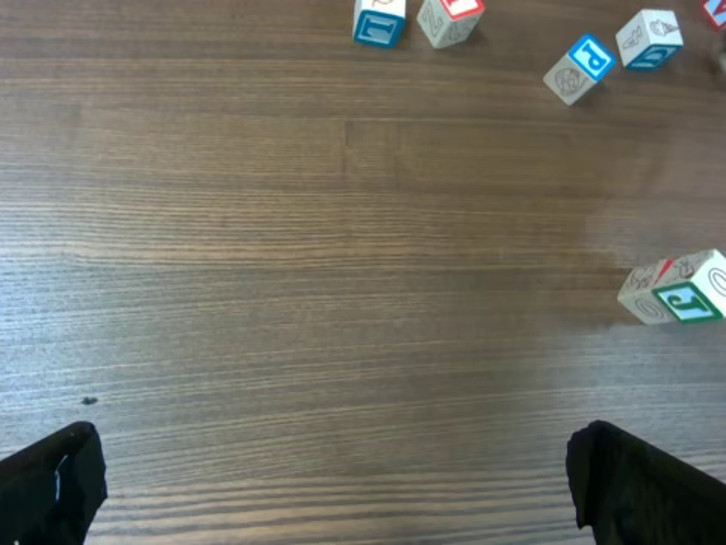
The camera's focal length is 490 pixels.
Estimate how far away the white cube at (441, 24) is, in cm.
35.0
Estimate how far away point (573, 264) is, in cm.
33.5
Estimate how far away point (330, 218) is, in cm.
30.9
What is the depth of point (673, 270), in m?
0.303
